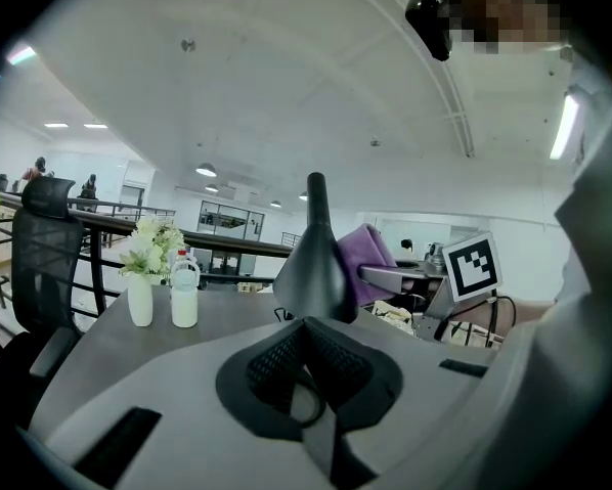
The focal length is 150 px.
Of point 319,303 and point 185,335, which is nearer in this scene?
point 319,303

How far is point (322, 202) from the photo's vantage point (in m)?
0.298

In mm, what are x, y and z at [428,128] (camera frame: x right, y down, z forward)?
(2318, -2191, 2018)

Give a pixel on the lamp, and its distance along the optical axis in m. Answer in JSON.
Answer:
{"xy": [314, 269], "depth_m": 0.224}

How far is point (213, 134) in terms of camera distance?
116.65 inches

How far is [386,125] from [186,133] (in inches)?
177.61

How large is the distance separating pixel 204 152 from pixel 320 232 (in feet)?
17.172

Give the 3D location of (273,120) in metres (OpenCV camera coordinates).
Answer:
(-0.691, -2.679, 2.718)

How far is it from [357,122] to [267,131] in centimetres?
203.5

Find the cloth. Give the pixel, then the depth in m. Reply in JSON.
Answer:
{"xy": [364, 254], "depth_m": 0.237}

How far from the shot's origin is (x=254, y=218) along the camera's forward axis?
721.6 centimetres

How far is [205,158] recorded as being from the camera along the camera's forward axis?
3.876 m

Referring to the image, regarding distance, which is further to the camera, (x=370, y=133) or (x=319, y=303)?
(x=370, y=133)

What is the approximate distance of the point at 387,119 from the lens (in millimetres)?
2175

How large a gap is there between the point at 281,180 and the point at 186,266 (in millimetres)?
5615

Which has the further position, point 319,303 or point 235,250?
point 235,250

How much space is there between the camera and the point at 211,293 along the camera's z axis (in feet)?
2.203

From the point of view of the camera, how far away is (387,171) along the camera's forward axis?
364.0cm

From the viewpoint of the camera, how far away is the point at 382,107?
6.440 feet
